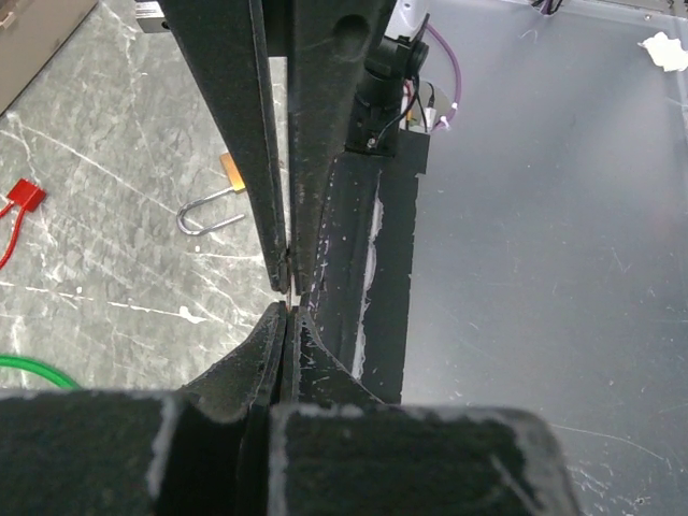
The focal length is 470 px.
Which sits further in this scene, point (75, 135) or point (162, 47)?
point (162, 47)

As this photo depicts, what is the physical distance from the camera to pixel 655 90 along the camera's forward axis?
0.743m

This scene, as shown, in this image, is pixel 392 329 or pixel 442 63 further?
pixel 442 63

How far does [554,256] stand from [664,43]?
45.5 cm

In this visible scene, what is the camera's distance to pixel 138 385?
1.588 ft

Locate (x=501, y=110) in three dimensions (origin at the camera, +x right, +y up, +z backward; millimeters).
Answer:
(227, 214, -689)

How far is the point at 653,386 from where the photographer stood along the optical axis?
1.815 feet

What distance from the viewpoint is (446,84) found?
2.287 feet

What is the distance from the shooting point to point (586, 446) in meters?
0.516

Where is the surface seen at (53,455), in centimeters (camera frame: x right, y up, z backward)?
(-2.0, -1.4, -3.1)

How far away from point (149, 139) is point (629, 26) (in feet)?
2.578

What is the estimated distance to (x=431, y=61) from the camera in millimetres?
712

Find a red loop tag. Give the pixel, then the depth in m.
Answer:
[24,194], 0.535 m

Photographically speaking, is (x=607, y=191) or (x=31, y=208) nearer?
(x=31, y=208)

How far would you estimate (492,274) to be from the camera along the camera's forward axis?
22.93 inches

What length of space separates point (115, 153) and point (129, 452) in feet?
2.124

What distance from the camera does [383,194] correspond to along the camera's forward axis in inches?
23.94

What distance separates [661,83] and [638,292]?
372 millimetres
